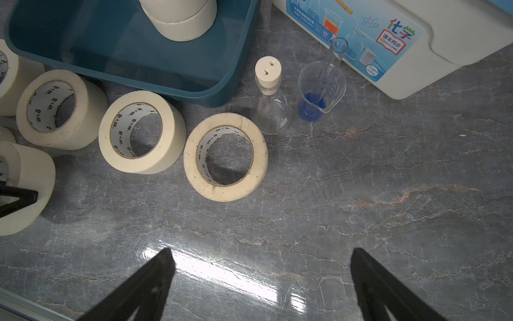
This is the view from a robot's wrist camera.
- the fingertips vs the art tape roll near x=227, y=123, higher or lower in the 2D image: Lower
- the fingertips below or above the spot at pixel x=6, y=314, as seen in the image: Above
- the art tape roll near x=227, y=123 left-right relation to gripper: Left
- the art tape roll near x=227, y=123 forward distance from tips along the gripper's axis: 18.8 cm
